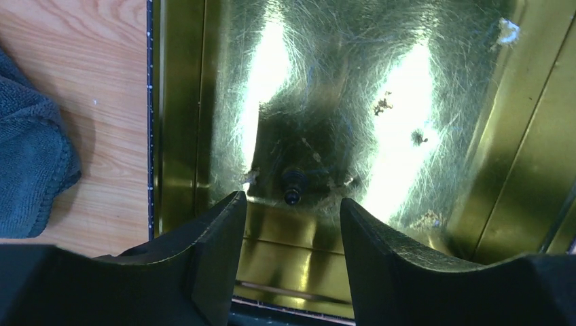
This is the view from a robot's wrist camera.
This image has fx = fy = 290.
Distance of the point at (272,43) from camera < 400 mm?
yes

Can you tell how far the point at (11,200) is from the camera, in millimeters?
158

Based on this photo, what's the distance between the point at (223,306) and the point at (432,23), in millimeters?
151

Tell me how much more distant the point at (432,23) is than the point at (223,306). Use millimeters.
27

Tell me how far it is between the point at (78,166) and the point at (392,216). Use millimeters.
183

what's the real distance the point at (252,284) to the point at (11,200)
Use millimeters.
143

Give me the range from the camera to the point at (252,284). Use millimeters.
191

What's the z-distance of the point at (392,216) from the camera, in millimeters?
168

